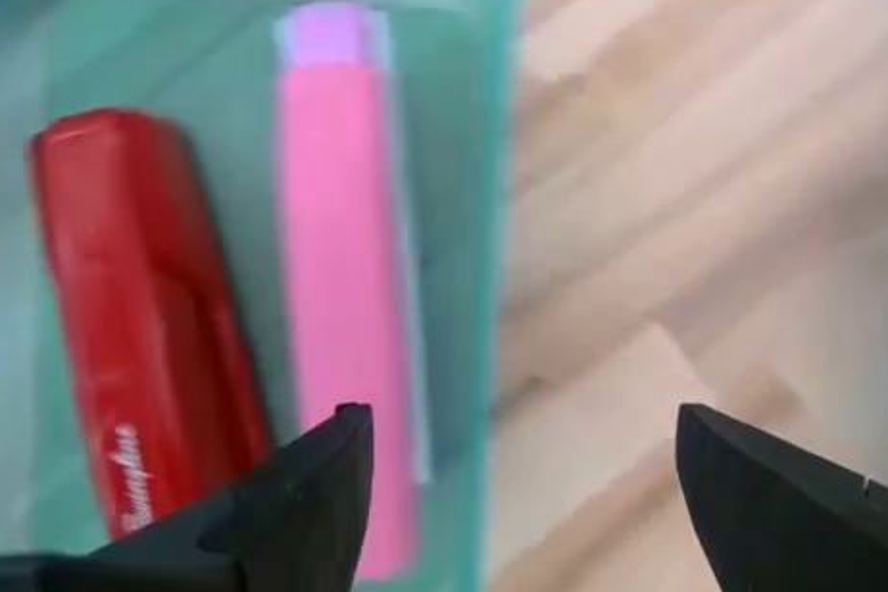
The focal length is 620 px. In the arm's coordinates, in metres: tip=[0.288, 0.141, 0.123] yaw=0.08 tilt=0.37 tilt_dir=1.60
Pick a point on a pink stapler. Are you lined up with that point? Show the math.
Pink stapler: at (345, 266)
Going straight down, the gripper lands at: (494, 384)
Error right in the picture ≈ -0.044 m
Error up in the picture ≈ 0.038 m
Picture right, in the arm's axes = (cos(yaw), sin(yaw)) = (cos(0.08), sin(0.08)) = (0.997, 0.080)
Picture up, in the arm's axes = (-sin(yaw), cos(yaw)) = (-0.080, 0.997)
Move = error right × picture right + error up × picture up = -0.044 × (0.997, 0.080) + 0.038 × (-0.080, 0.997) = (-0.047, 0.034) m
New position = tip + move = (0.288, 0.141) + (-0.047, 0.034) = (0.241, 0.175) m
Length of the move = √((-0.047)² + 0.034²) = 0.058 m
Lined up (within 0.02 m)? 0.058 ≥ 0.02, so no
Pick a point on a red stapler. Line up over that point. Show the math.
Red stapler: at (145, 323)
Going straight down, the gripper lands at: (494, 384)
Error right in the picture ≈ -0.108 m
Error up in the picture ≈ 0.022 m
Picture right, in the arm's axes = (cos(yaw), sin(yaw)) = (cos(0.08), sin(0.08)) = (0.997, 0.080)
Picture up, in the arm's axes = (-sin(yaw), cos(yaw)) = (-0.080, 0.997)
Move = error right × picture right + error up × picture up = -0.108 × (0.997, 0.080) + 0.022 × (-0.080, 0.997) = (-0.109, 0.013) m
New position = tip + move = (0.288, 0.141) + (-0.109, 0.013) = (0.179, 0.154) m
Length of the move = √((-0.109)² + 0.013²) = 0.110 m
Lined up to begin with (within 0.02 m)? 0.110 ≥ 0.02, so no
